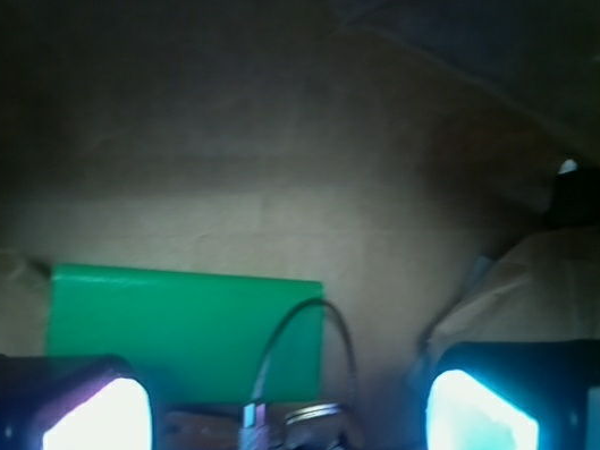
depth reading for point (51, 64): 0.07 m.
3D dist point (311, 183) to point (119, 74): 0.05 m.
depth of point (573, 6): 0.05 m.
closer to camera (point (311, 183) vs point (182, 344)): Point (182, 344).
